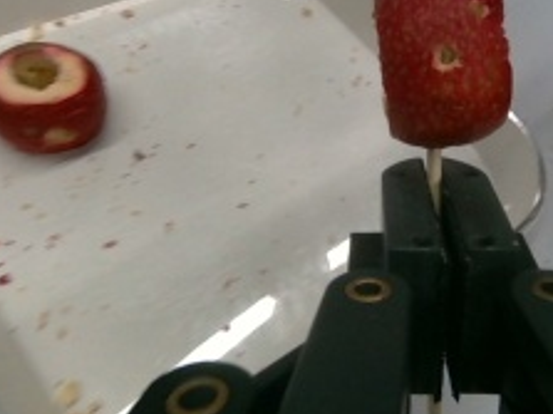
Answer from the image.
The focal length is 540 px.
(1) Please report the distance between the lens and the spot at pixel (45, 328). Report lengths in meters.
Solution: 0.131 metres.
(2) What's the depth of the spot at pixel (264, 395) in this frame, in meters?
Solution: 0.063 metres.
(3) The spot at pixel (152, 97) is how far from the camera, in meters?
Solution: 0.166 metres.
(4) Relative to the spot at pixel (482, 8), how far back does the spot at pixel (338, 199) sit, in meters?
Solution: 0.083 metres.
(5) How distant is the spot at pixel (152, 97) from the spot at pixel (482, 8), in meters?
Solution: 0.114 metres.
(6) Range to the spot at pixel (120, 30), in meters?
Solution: 0.179 metres.
